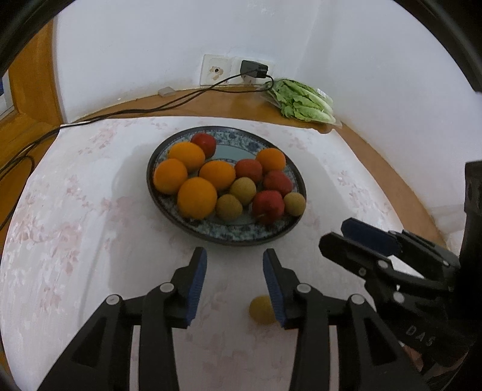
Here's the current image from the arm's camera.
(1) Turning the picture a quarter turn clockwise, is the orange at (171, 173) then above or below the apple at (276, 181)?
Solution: Above
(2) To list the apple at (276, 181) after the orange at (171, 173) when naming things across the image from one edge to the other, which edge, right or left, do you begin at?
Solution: Left
